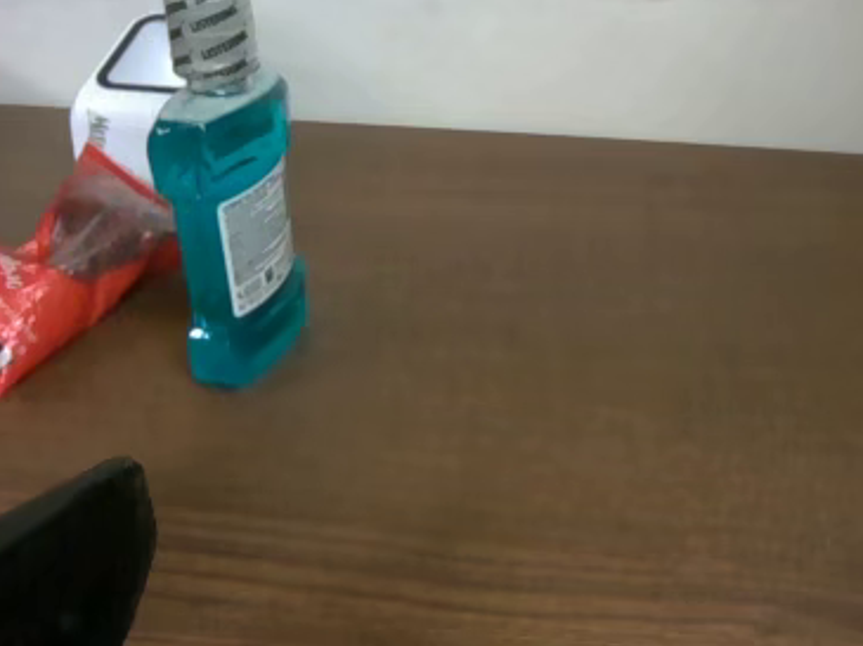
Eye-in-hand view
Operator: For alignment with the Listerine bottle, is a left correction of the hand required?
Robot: Yes.
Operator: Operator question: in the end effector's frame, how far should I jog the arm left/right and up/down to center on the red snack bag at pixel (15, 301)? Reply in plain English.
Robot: Shift 22.8 cm to the left and 10.4 cm down.
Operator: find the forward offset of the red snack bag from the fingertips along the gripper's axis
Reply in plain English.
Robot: Approx. 22.2 cm.
